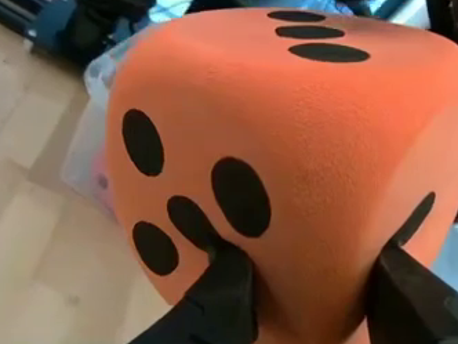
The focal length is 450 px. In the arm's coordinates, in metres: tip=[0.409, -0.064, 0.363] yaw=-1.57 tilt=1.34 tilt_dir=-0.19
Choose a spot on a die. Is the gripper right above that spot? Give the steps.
Die: pixel (290, 165)
Where the gripper would land: (293, 261)
Gap right in the picture ~ -0.022 m
Gap up in the picture ~ -0.003 m
Picture right, in the arm's axes = (cos(yaw), sin(yaw)) = (cos(-1.57), sin(-1.57)) = (0.001, -1.000)
Picture up, in the arm's axes = (-sin(yaw), cos(yaw)) = (1.000, 0.001)
Move = gap right * picture right + gap up * picture up = -0.022 * (0.001, -1.000) + (-0.003) * (1.000, 0.001) = (-0.003, 0.022) m
Target = tip + move = (0.409, -0.064) + (-0.003, 0.022) = (0.406, -0.042) m
Length of the move = sqrt((-0.003)**2 + 0.022**2) = 0.022 m
Lined up (within 0.02 m)? 0.022 >= 0.02, so no
